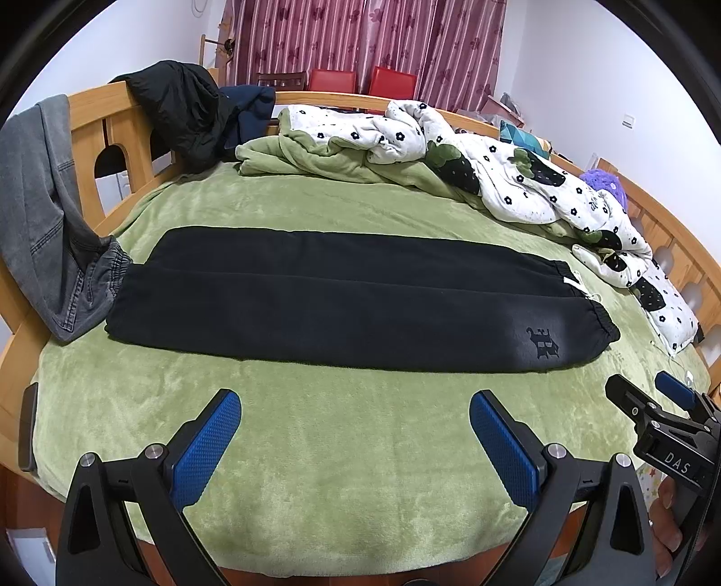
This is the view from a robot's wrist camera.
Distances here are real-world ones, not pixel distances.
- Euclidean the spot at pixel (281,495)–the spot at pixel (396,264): 40.7 cm
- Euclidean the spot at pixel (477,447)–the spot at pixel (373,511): 14.2 cm
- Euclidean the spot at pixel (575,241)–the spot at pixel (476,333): 73.8 cm
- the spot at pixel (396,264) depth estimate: 49.3 cm
